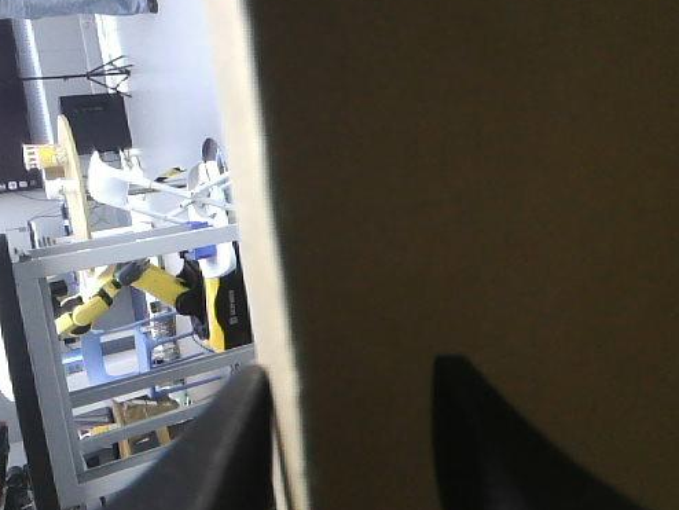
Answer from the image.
the spot at pixel 113,275 to the spot at pixel 576,488 dist (centimetres): 320
the spot at pixel 21,327 to the spot at pixel 441,446 dist (centimetres): 158
the spot at pixel 260,476 to the spot at pixel 176,224 dist (centimetres): 234
distance camera to the spot at pixel 113,275 (centimetres): 310
camera range to the spot at pixel 176,224 (centimetres): 237
depth at the spot at pixel 576,488 (centimetres): 8
distance from camera to the spot at pixel 260,476 (centimetres): 10
